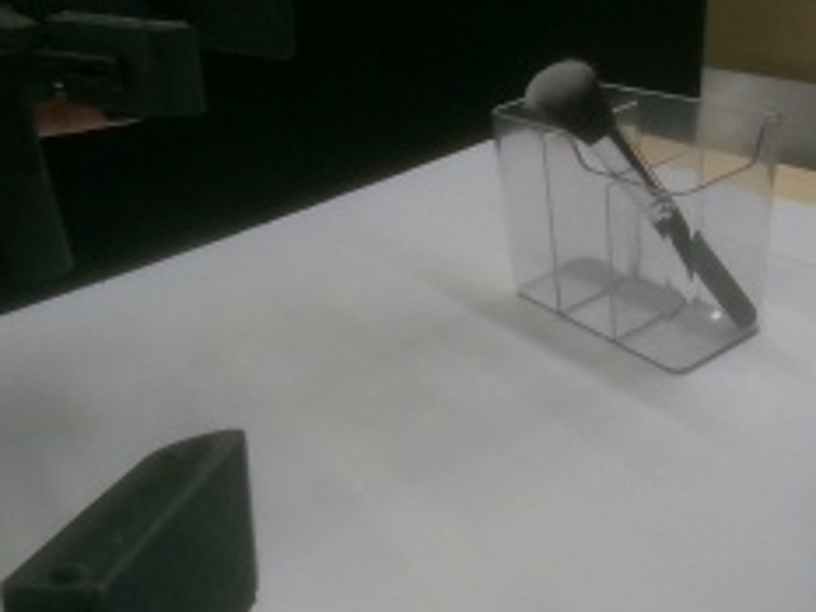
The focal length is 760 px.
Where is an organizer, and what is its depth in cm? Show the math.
Position in the image: (604, 271)
Edges: (510, 216), (768, 240)
Size in the image = sqrt((768 - 510)**2 + (240 - 216)**2) = 259 px
Physical size ~ 12.7 cm
Depth = focal length * physical size / size in the image = 760 * 12.7 / 259 = 37.3 cm
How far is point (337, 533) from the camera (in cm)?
29.7
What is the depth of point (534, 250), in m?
0.397
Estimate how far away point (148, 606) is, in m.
0.070
